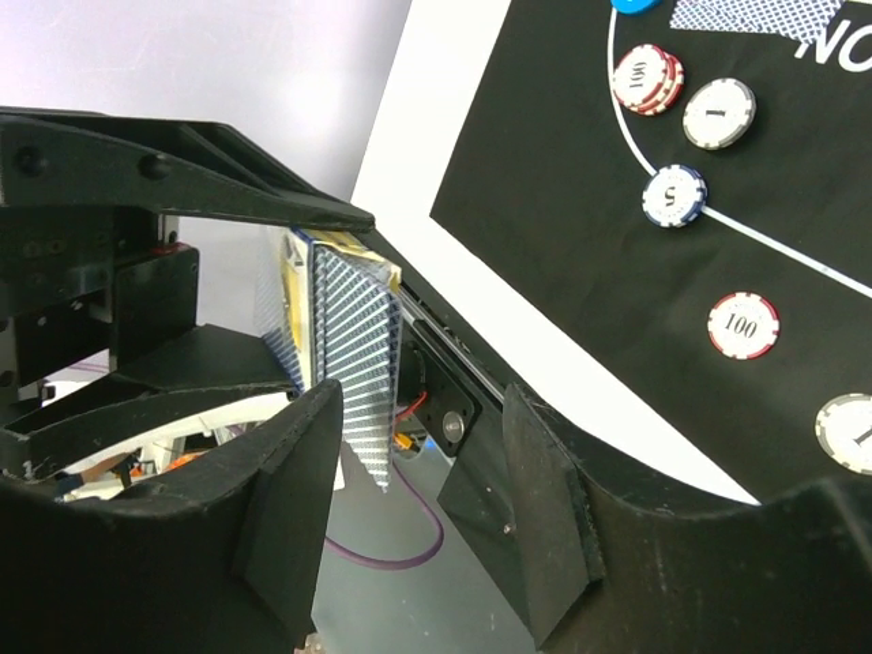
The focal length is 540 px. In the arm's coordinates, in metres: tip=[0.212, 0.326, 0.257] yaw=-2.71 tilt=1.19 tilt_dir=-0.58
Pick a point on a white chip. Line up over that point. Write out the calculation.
White chip: pixel (743, 320)
Going straight down, the gripper lands at: (782, 370)
Error right in the picture ≈ -0.019 m
Error up in the picture ≈ 0.030 m
Picture right, in the arm's axes = (cos(yaw), sin(yaw)) = (cos(-2.71), sin(-2.71)) = (-0.908, -0.418)
Picture up, in the arm's axes = (-sin(yaw), cos(yaw)) = (0.418, -0.908)
Move = error right × picture right + error up × picture up = -0.019 × (-0.908, -0.418) + 0.030 × (0.418, -0.908) = (0.030, -0.019) m
Goal = tip + move = (0.212, 0.326) + (0.030, -0.019) = (0.242, 0.307) m
Length of the move = √(0.030² + (-0.019)²) = 0.036 m
Already lined up (within 0.02 m)? 0.036 ≥ 0.02, so no
